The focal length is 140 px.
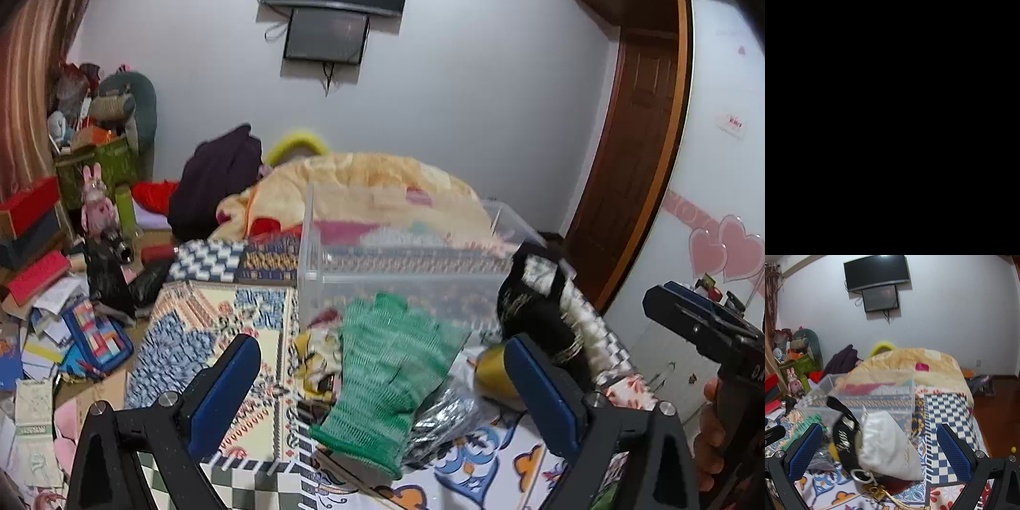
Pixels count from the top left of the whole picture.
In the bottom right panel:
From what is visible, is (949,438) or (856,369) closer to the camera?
(949,438)

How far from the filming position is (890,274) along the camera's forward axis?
1.18 meters

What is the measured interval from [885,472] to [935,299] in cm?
169.2

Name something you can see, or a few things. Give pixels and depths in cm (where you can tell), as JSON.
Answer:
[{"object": "white pouch", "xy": [889, 446], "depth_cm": 16.0}, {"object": "clear bin", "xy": [874, 393]}]

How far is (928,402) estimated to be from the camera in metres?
0.34

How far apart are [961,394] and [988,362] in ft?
5.70

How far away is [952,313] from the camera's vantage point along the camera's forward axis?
137.8 cm

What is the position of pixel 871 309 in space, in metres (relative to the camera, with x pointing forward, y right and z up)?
(1.397, -0.228, 0.846)

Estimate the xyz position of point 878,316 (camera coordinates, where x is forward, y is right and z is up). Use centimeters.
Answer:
(150.4, -15.8, 79.1)

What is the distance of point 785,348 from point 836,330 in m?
0.81

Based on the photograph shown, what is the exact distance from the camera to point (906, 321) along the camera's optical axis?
4.921 ft

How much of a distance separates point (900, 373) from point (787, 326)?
2.28 meters

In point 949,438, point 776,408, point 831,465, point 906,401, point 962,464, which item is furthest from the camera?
point 776,408

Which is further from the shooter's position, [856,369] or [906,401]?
[856,369]

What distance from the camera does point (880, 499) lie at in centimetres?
14.4

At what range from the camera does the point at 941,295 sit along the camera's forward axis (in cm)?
129.2

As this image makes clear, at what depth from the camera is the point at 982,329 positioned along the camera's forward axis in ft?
4.59

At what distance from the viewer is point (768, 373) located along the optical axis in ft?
4.15
